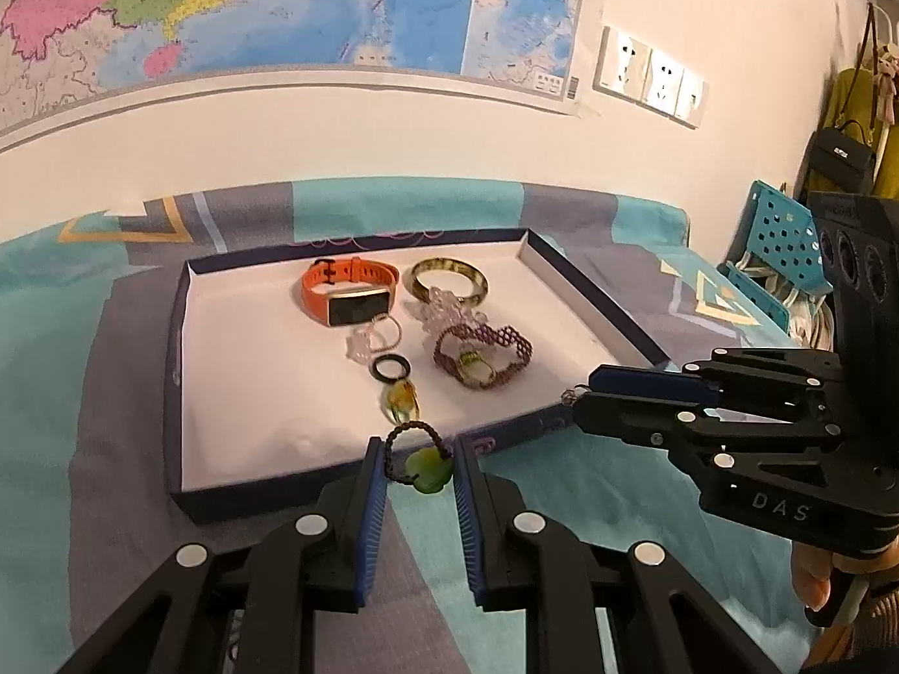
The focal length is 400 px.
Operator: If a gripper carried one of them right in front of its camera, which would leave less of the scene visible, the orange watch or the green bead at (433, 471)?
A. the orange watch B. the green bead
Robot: A. the orange watch
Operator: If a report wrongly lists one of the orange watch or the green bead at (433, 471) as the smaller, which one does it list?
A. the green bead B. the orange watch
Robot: B. the orange watch
